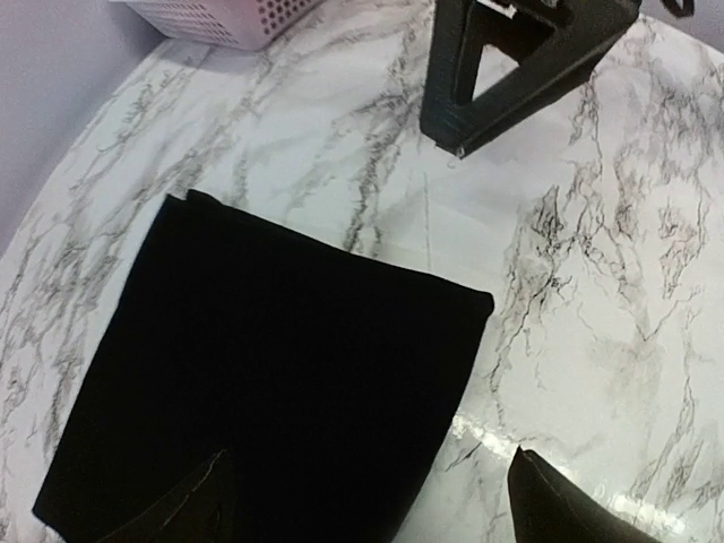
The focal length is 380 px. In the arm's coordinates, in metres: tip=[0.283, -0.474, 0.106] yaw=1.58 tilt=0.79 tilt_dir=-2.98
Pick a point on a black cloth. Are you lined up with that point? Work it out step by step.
Black cloth: pixel (267, 345)
Going straight down, the gripper lands at: (403, 446)
Error right in the picture ≈ -0.075 m
Error up in the picture ≈ 0.056 m
Picture right, in the arm's axes = (cos(yaw), sin(yaw)) = (cos(1.58), sin(1.58)) = (-0.009, 1.000)
Picture up, in the arm's axes = (-sin(yaw), cos(yaw)) = (-1.000, -0.009)
Move = error right * picture right + error up * picture up = -0.075 * (-0.009, 1.000) + 0.056 * (-1.000, -0.009) = (-0.055, -0.076) m
Target = tip + move = (0.283, -0.474) + (-0.055, -0.076) = (0.228, -0.550) m
Length of the move = sqrt((-0.055)^2 + (-0.076)^2) = 0.094 m
Lined up (within 0.02 m)? 0.094 >= 0.02, so no
